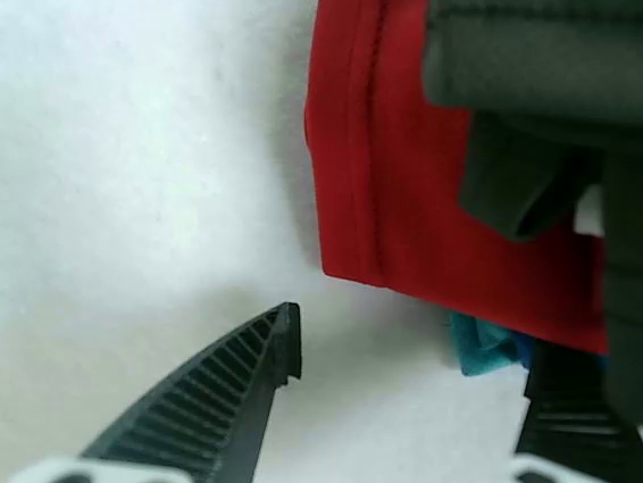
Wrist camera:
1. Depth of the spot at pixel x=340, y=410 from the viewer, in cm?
Looks like 13.3 cm.
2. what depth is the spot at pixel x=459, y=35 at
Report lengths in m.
About 0.064 m from the camera.
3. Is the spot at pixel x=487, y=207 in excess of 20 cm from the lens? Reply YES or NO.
NO
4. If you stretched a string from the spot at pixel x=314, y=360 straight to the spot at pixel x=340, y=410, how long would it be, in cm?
Roughly 1.5 cm in a straight line.
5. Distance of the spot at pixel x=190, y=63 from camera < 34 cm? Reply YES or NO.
YES
